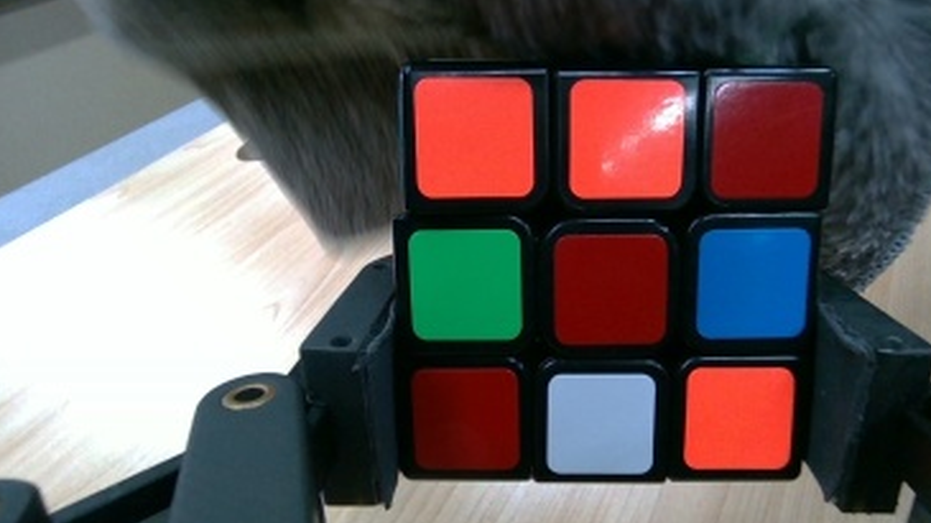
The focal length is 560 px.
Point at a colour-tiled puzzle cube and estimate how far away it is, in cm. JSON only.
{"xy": [608, 228], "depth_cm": 8.0}
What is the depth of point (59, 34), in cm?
122.2
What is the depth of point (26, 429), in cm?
24.7
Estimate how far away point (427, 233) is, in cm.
8.1
